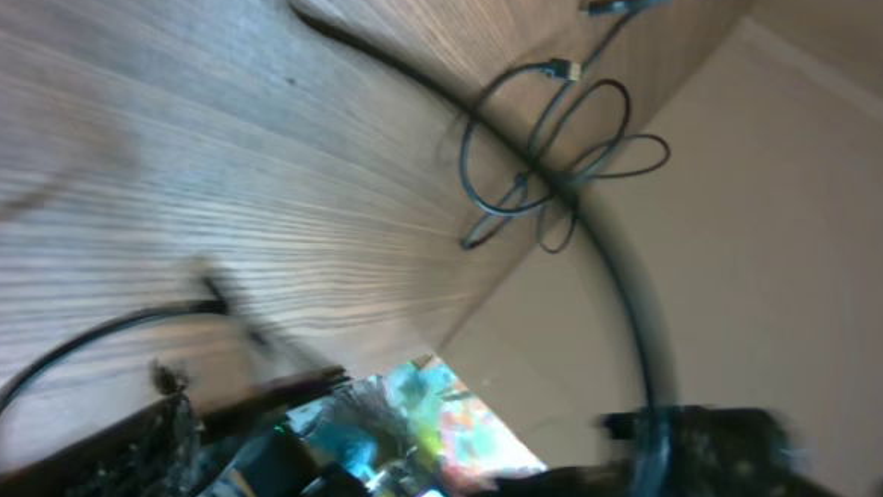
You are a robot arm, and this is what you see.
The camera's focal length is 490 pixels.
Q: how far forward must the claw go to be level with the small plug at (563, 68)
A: 347 mm
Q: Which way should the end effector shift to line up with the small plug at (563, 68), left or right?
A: right
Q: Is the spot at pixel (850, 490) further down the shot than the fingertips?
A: yes
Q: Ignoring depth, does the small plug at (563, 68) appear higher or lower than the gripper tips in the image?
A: higher
